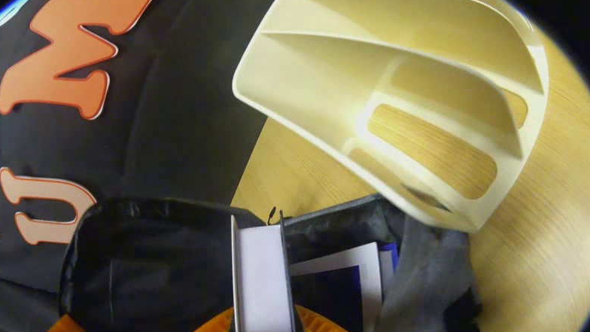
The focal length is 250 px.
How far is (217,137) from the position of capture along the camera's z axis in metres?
0.561

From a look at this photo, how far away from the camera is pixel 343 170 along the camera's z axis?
1.100ft

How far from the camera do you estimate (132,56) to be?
357 millimetres

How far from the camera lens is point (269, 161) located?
21.40 inches

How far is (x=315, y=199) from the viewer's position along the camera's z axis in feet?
1.225

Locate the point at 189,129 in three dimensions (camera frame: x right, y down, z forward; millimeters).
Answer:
(-236, -104, 513)

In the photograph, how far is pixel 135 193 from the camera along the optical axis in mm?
486

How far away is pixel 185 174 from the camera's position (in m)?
0.554

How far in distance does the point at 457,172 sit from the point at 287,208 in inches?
11.92

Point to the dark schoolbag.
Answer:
(150, 263)

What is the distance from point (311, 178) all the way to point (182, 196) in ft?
1.192

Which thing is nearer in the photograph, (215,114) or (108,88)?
(108,88)

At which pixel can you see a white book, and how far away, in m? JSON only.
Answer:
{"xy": [264, 324], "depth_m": 0.099}

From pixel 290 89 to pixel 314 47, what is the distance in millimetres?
63

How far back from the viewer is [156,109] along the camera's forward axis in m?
0.446

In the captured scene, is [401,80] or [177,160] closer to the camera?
[401,80]

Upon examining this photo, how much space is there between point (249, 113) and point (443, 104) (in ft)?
1.479

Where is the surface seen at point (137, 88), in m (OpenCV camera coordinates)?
(-0.308, -0.201, 0.399)

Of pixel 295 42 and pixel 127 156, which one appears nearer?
pixel 295 42
